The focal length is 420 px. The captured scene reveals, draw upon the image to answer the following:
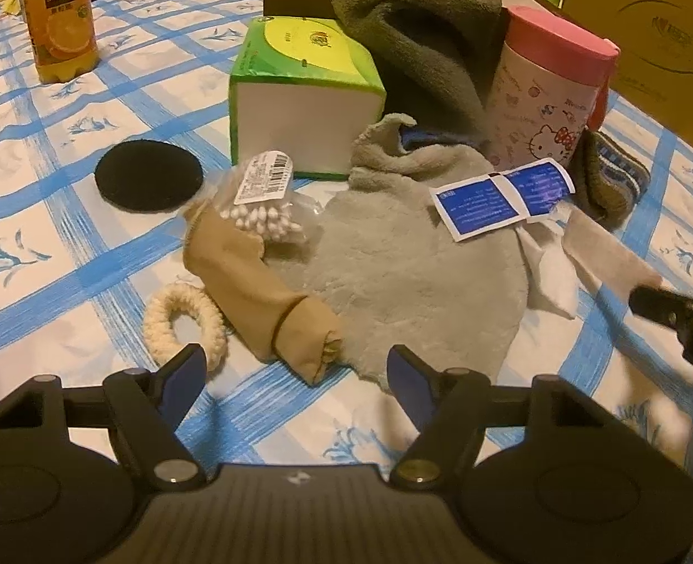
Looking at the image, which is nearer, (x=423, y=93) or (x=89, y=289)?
(x=89, y=289)

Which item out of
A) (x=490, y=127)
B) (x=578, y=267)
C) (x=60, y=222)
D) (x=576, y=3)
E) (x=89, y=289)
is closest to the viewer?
(x=89, y=289)

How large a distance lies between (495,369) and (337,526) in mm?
161

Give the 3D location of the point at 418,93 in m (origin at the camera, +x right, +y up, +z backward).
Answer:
(0.058, 0.141, -0.290)

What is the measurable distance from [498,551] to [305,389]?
15.5 centimetres

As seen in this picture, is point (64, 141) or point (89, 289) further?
point (64, 141)

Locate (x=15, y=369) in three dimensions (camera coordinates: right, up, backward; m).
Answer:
(-0.173, -0.051, -0.166)

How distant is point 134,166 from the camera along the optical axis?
0.263 m

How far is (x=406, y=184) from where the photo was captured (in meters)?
0.274

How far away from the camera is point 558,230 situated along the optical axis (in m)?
0.290

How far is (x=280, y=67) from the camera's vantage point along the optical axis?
229 millimetres

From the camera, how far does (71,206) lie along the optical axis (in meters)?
0.243

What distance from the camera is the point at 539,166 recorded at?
253 mm

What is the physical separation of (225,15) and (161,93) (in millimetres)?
266

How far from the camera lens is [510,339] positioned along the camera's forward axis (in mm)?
201

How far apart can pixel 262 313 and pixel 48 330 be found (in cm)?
12.5

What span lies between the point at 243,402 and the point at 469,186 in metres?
0.187

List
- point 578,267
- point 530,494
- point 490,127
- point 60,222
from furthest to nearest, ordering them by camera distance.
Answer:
1. point 490,127
2. point 578,267
3. point 60,222
4. point 530,494

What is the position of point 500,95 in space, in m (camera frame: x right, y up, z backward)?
(0.122, 0.139, -0.280)

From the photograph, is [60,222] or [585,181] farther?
[585,181]

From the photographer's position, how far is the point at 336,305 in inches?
8.55

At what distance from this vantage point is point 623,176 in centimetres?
31.7

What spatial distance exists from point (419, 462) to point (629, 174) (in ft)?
1.284
